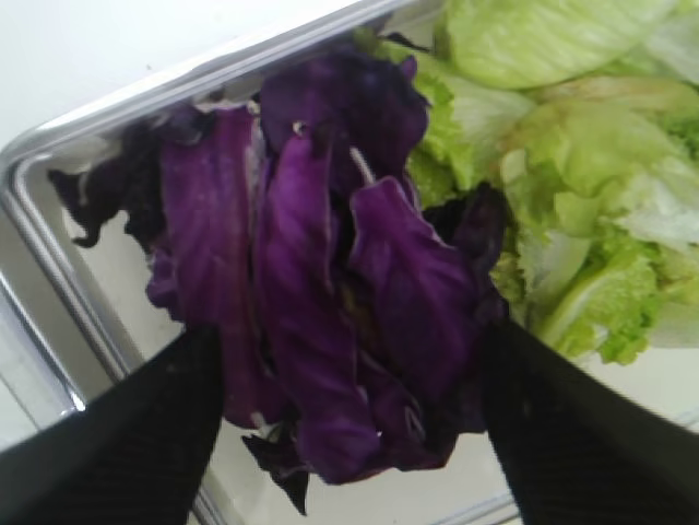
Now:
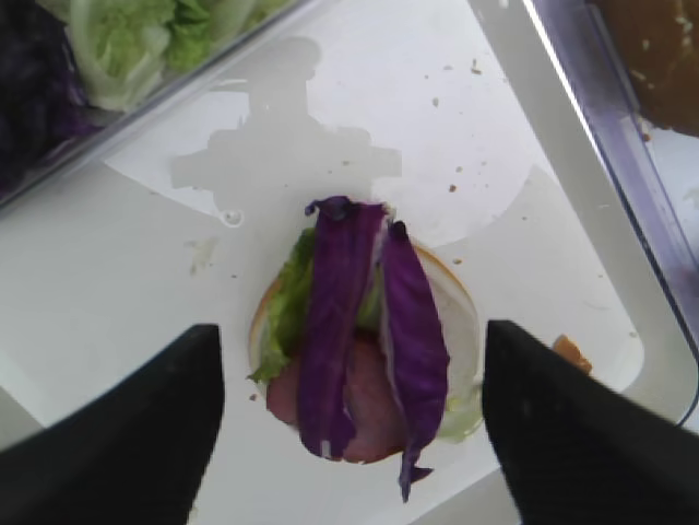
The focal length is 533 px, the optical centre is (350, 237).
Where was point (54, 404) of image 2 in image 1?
out of view
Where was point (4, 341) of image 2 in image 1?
out of view
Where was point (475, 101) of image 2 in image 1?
out of view
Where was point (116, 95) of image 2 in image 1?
hidden
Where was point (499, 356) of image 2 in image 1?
on the gripper
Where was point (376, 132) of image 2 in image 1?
out of view
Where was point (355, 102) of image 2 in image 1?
out of view
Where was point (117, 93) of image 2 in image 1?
hidden
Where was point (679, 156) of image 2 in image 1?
out of view
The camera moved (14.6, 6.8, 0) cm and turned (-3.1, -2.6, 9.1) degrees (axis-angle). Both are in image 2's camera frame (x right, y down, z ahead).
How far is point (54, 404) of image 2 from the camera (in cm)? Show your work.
Match in image 1: out of view, so can't triangulate
Depth by eye ≈ 21.9 cm
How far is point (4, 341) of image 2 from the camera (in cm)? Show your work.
Match in image 1: out of view, so can't triangulate
Depth by eye ≈ 20.9 cm
